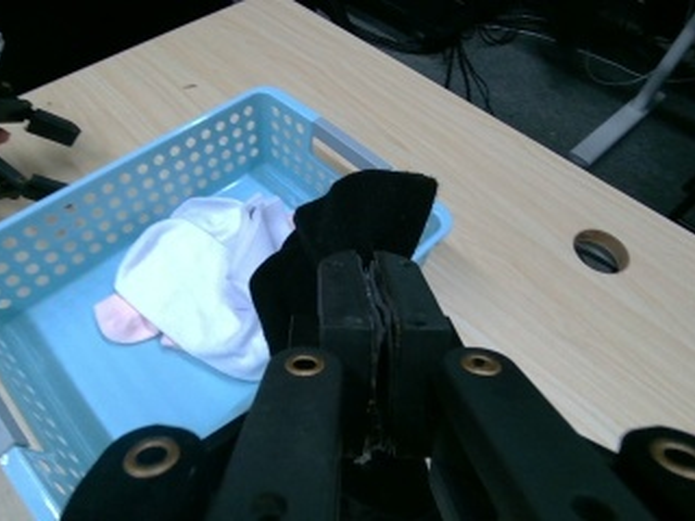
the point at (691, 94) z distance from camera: 66.0 inches
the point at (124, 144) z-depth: 18.5 inches
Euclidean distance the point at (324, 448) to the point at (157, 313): 12.8 inches
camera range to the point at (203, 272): 14.3 inches
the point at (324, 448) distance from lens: 2.2 inches
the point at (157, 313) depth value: 13.7 inches
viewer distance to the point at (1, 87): 15.1 inches
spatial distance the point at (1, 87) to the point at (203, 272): 9.5 inches
